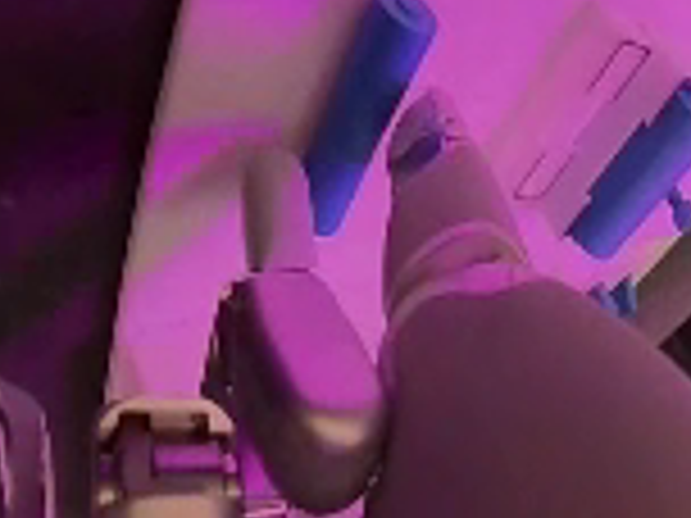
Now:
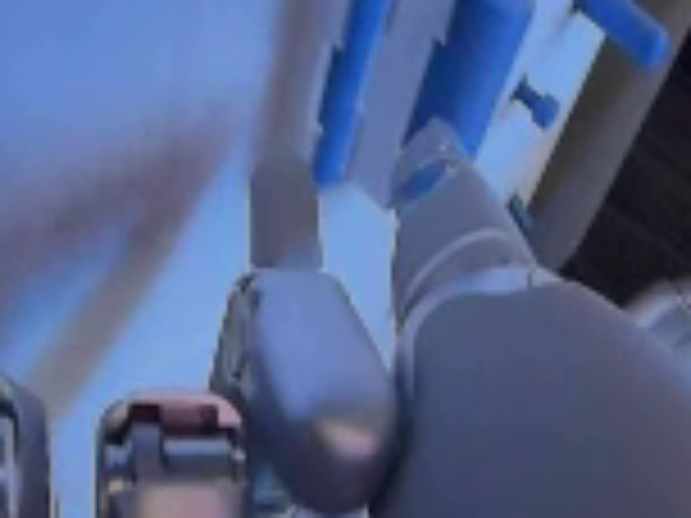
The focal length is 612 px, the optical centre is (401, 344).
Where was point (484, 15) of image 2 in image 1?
[684, 119]
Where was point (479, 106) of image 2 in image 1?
[652, 191]
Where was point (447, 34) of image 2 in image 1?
[653, 120]
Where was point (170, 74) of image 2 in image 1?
[470, 48]
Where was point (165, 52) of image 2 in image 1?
[476, 30]
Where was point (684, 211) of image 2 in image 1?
out of view
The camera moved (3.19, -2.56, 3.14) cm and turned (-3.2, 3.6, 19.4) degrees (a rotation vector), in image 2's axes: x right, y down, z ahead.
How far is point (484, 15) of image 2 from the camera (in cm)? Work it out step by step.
Match in image 1: (684, 119)
Lens distortion: too large to triangulate
Depth ≈ 14.7 cm
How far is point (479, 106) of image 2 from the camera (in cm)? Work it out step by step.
Match in image 1: (652, 191)
Lens distortion: too large to triangulate
Depth ≈ 16.5 cm
